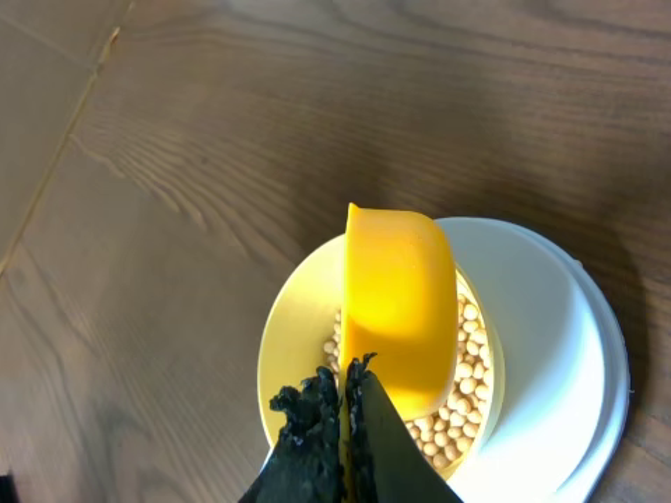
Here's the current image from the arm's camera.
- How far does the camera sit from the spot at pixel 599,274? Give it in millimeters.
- ~222 millimeters
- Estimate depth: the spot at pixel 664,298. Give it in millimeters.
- ~203 millimeters
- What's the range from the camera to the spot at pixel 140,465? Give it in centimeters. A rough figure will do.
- ~40 centimeters
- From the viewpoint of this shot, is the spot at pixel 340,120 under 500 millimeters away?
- Yes
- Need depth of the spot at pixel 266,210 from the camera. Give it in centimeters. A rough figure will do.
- ~39 centimeters
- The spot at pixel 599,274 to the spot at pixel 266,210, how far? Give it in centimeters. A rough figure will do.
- ~26 centimeters
